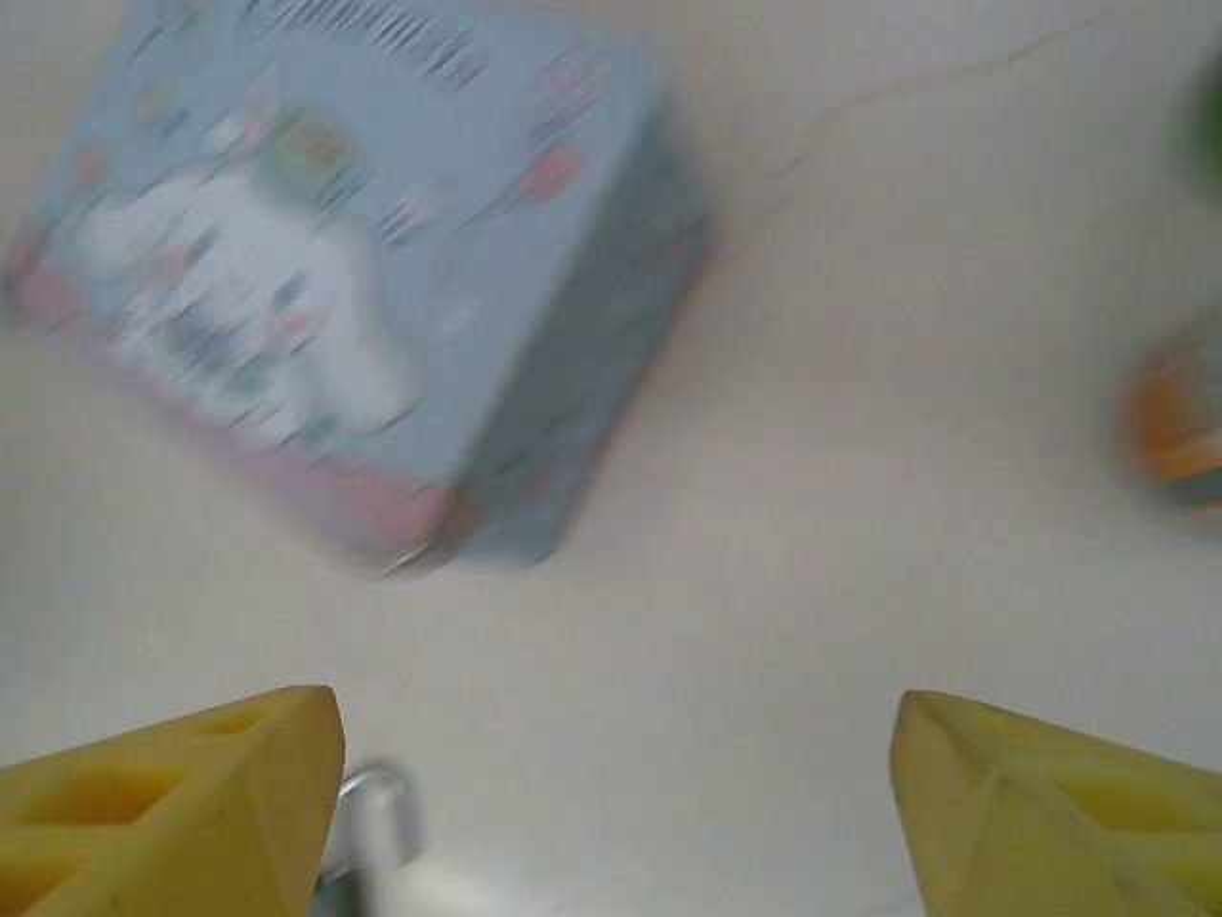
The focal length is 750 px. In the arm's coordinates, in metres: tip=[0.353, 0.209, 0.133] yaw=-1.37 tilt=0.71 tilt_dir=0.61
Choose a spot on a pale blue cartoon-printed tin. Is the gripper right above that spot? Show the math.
Pale blue cartoon-printed tin: pixel (388, 239)
Where the gripper would land: (757, 654)
Gap right in the picture ≈ -0.071 m
Gap up in the picture ≈ 0.097 m
Picture right, in the arm's axes = (cos(yaw), sin(yaw)) = (cos(-1.37), sin(-1.37)) = (0.199, -0.980)
Picture up, in the arm's axes = (-sin(yaw), cos(yaw)) = (0.980, 0.199)
Move = gap right × picture right + gap up × picture up = -0.071 × (0.199, -0.980) + 0.097 × (0.980, 0.199) = (0.081, 0.089) m
Goal = tip + move = (0.353, 0.209) + (0.081, 0.089) = (0.434, 0.298) m
Distance to move = √(0.081² + 0.089²) = 0.120 m
Lined up (within 0.02 m)? 0.120 ≥ 0.02, so no
